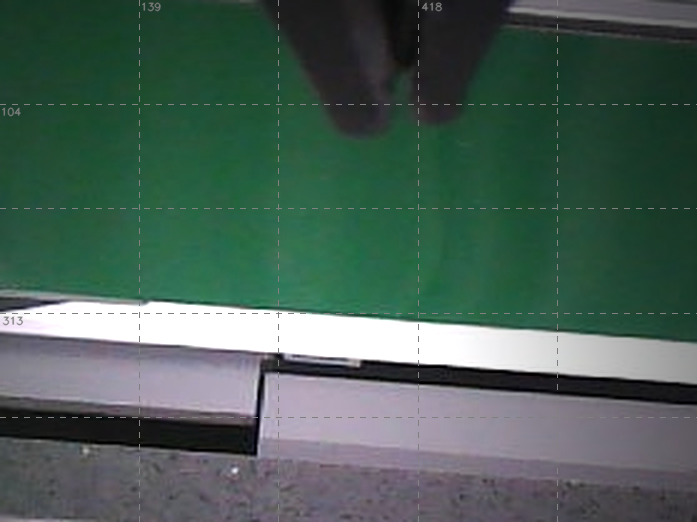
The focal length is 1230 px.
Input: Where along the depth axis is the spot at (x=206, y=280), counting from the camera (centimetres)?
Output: 40.2 centimeters
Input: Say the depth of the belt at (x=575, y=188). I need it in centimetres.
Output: 34.3 centimeters
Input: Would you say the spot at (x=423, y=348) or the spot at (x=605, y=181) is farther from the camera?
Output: the spot at (x=423, y=348)
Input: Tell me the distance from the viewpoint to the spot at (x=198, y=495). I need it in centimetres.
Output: 56.2 centimeters
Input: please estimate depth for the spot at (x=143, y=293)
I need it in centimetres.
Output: 41.1 centimeters
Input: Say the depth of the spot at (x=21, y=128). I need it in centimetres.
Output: 33.9 centimeters
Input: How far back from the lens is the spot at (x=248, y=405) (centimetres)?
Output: 60.2 centimeters
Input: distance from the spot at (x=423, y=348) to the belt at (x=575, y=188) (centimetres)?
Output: 25.5 centimeters
